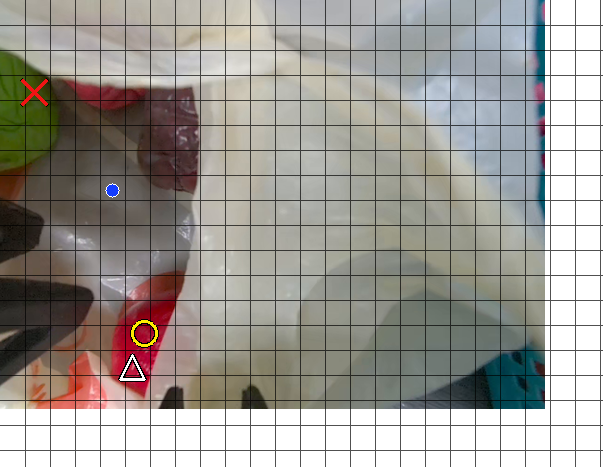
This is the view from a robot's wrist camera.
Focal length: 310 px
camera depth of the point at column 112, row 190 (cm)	15.5
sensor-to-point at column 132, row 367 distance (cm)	11.3
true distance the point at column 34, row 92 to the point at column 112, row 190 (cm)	5.9
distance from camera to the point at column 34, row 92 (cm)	10.7
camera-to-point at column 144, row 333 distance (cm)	11.6
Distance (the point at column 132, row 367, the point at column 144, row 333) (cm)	1.3
